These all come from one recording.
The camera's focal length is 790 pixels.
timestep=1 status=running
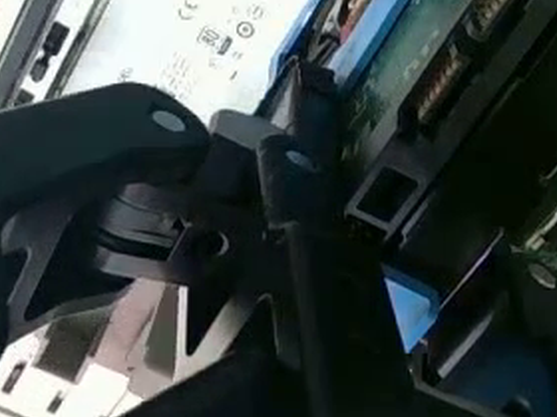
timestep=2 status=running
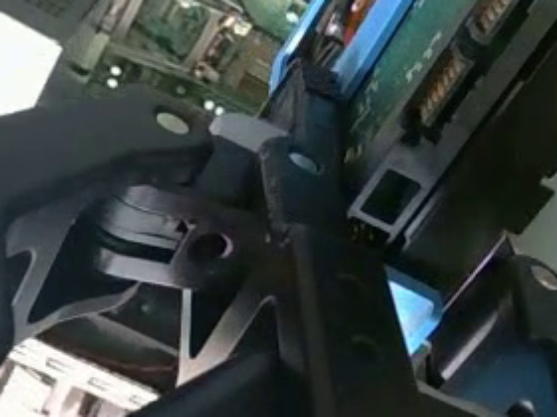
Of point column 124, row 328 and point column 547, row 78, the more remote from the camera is point column 124, row 328.
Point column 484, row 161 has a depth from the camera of 0.12 m.
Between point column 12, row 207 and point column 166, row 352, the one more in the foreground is point column 12, row 207.
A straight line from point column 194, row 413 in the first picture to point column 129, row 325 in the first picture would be 0.54 m long.
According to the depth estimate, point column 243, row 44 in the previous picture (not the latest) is 0.31 m from the camera.
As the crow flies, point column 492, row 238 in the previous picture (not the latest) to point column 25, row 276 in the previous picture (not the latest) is 0.07 m.
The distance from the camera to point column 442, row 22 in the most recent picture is 0.12 m.
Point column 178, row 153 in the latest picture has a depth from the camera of 0.11 m.
